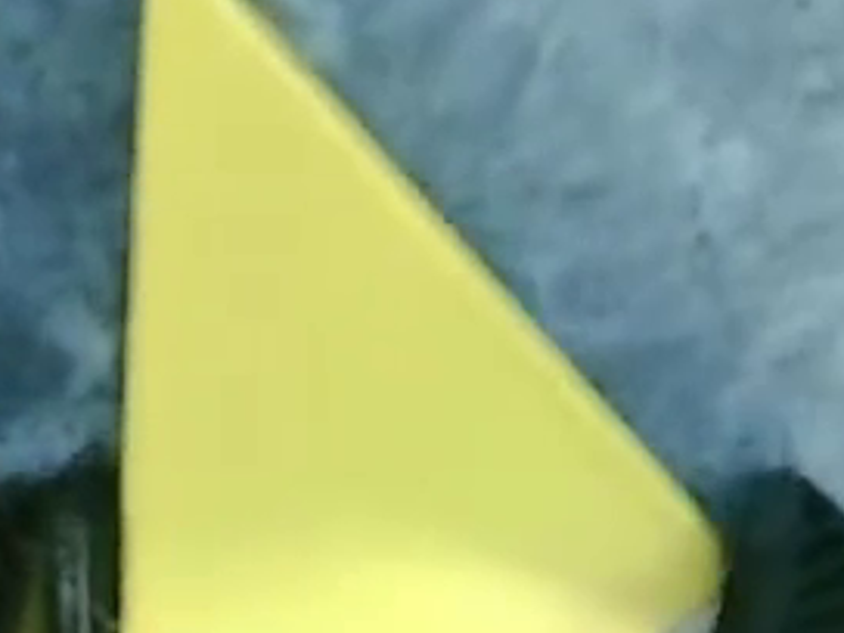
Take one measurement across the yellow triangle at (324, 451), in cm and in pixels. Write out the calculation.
True size ~ 4.1 cm
Edges: (127, 444), (657, 465)
Size in pixels = sqrt((657 - 127)**2 + (465 - 444)**2) = 530 px
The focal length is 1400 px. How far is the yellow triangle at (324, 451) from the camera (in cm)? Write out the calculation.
Depth = focal length * true size / size in pixels = 1400 * 4.1 / 530 = 10.8 cm
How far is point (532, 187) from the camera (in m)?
0.106
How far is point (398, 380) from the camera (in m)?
0.106
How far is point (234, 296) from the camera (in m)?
0.104
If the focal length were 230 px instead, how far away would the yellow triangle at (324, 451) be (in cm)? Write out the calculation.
Depth = focal length * true size / size in pixels = 230 * 4.1 / 530 = 1.8 cm
